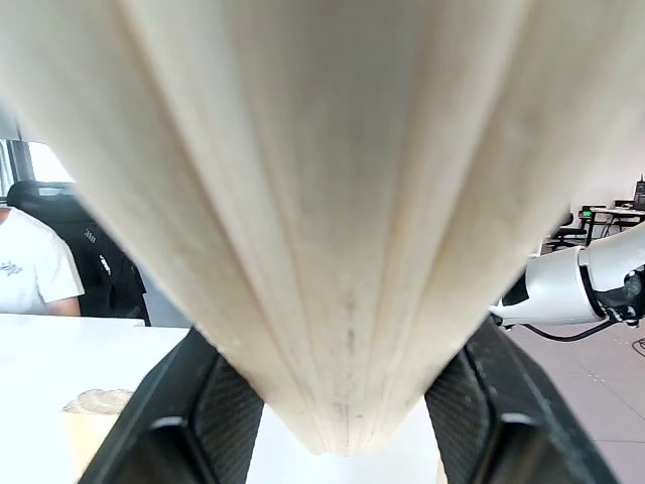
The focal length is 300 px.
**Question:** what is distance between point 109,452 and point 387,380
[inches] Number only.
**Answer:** 2.0

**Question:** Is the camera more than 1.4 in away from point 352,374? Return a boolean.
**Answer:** True

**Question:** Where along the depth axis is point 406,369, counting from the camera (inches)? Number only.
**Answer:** 2.5

